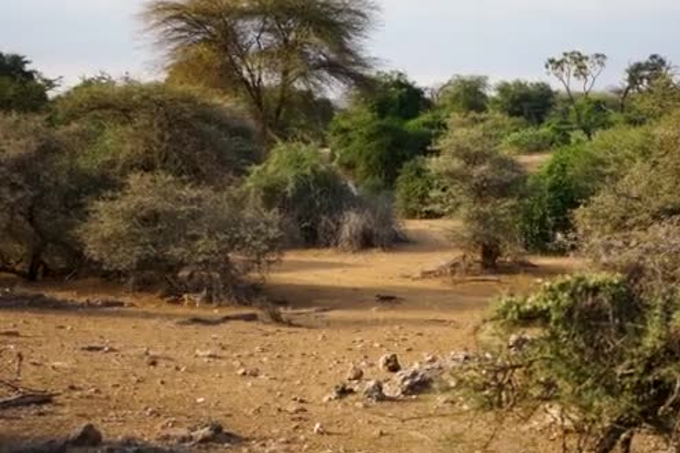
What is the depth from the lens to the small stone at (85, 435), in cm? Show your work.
Edge pixels: (67, 439), (102, 439)
True size across the view ≈ 21.8 cm
Apparent size = 102 − 67 = 35 px
Focal length ≈ 1140 px
Distance = focal length × true size ÷ apparent size = 1140 × 21.8 ÷ 35 = 710.1 cm
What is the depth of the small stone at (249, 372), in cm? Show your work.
Edge pixels: (236, 371), (259, 372)
True size across the view ≈ 19.1 cm
Apparent size = √((259 − 236)² + (372 − 371)²) = 23 px
Distance = focal length × true size ÷ apparent size = 1140 × 19.1 ÷ 23 = 946.7 cm
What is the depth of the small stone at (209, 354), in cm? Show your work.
Edge pixels: (194, 353), (219, 354)
True size across the view ≈ 21.5 cm
Apparent size = √((219 − 194)² + (354 − 353)²) = 25 px
Distance = focal length × true size ÷ apparent size = 1140 × 21.5 ÷ 25 = 980.4 cm
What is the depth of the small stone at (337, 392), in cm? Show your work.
Edge pixels: (324, 400), (353, 387)
True size across the view ≈ 24.3 cm
Apparent size = √((353 − 324)² + (400 − 387)²) = 32 px
Distance = focal length × true size ÷ apparent size = 1140 × 24.3 ÷ 32 = 865.7 cm
